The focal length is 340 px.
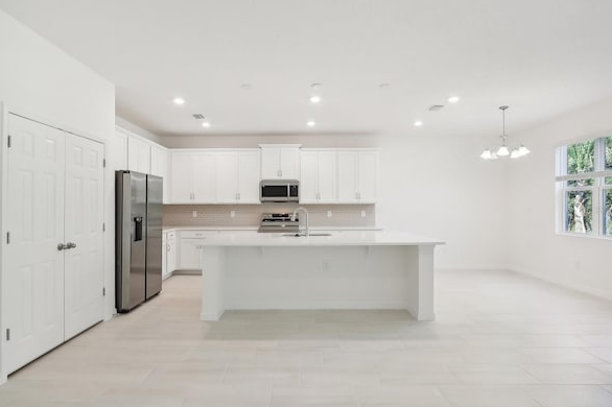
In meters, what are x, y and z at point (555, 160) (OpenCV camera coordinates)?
(4.09, -0.71, 5.76)

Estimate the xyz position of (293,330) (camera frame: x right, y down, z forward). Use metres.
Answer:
(-0.12, 1.29, 3.46)

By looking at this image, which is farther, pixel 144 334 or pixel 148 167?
pixel 148 167

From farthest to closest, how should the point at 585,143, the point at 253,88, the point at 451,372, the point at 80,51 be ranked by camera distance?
1. the point at 585,143
2. the point at 253,88
3. the point at 80,51
4. the point at 451,372

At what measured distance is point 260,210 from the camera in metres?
6.88

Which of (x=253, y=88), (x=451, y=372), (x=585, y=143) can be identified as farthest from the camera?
(x=585, y=143)

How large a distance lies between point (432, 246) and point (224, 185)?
413cm

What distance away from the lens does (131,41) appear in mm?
3010

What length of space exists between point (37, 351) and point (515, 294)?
5.62 meters

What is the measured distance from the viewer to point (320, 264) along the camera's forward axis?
419 cm

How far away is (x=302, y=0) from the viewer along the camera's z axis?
2465 millimetres

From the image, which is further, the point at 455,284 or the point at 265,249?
the point at 455,284

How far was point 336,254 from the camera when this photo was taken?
4186 mm

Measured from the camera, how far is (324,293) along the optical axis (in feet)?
13.8

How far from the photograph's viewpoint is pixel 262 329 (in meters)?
3.48

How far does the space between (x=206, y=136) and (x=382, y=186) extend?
3707 mm

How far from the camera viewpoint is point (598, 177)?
5030mm

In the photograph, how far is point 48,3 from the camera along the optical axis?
2.46 m

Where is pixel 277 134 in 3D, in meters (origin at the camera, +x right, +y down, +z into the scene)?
(-0.57, -1.37, 6.82)

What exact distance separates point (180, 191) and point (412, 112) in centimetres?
438

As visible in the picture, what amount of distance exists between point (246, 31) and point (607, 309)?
16.9 feet

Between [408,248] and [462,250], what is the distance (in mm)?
3482
